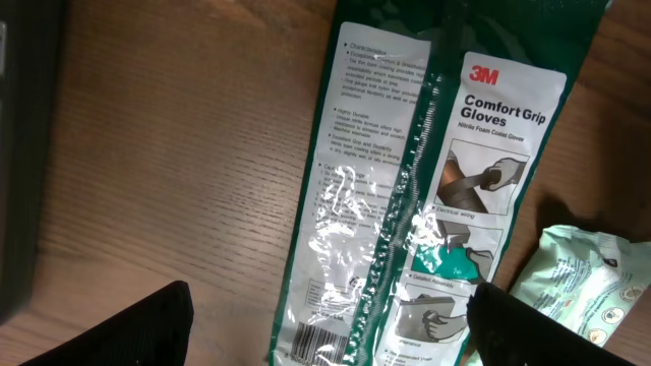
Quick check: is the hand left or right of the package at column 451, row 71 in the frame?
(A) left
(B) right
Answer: (A)
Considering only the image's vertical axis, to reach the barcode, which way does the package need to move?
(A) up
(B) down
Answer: (B)
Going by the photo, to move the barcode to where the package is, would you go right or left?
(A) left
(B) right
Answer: (B)
